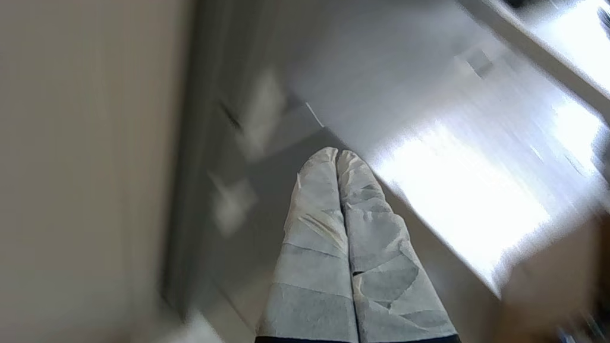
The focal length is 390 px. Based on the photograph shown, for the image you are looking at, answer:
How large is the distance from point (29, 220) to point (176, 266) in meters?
0.391

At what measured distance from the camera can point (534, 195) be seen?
189.8 centimetres

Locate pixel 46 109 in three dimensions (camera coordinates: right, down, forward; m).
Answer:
(-0.205, -0.049, 0.308)

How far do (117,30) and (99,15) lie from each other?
2.1 centimetres

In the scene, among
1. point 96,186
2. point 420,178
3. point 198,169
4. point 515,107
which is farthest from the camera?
point 515,107

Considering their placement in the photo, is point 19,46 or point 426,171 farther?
point 426,171

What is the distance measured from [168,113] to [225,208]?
15.9 cm

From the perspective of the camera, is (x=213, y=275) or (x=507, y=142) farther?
(x=507, y=142)

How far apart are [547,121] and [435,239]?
3.710ft

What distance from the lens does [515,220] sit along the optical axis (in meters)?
1.757

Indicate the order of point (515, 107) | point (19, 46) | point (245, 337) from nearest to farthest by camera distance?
point (19, 46) < point (245, 337) < point (515, 107)

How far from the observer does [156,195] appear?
54.9 centimetres

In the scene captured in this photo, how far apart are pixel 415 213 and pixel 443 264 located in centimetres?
23.4

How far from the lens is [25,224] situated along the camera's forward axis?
1.277 feet

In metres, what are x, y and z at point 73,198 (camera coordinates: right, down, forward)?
(-0.251, 0.030, 0.418)

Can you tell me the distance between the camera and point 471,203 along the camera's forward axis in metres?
1.743

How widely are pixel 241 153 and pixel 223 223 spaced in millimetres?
157

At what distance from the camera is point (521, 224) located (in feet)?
5.741

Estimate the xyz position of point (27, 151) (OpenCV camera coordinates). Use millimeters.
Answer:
(-233, -17, 325)

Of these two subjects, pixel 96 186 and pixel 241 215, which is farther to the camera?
pixel 241 215

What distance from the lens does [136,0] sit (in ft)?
0.970

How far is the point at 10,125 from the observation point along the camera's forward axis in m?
0.295

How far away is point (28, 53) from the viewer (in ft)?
0.864
